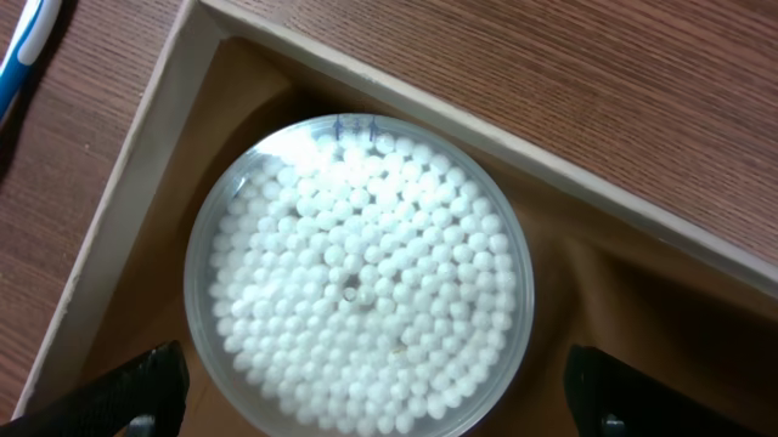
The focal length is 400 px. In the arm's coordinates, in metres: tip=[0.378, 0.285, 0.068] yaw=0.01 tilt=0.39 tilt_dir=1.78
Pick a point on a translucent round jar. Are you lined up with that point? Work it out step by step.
Translucent round jar: at (358, 274)
Going straight down, the gripper lands at: (384, 361)
Error right in the image: about -0.006 m
Error up in the image: about 0.021 m
Image right, in the arm's axes = (cos(yaw), sin(yaw)) = (cos(0.01), sin(0.01)) = (1.000, 0.010)
Image up, in the arm's axes = (-sin(yaw), cos(yaw)) = (-0.010, 1.000)
Move = error right * image right + error up * image up = -0.006 * (1.000, 0.010) + 0.021 * (-0.010, 1.000) = (-0.006, 0.021) m
Target = tip + move = (0.378, 0.285) + (-0.006, 0.021) = (0.372, 0.306) m
Length of the move = sqrt((-0.006)^2 + 0.021^2) = 0.022 m
Lined up (within 0.02 m)? 0.022 >= 0.02, so no
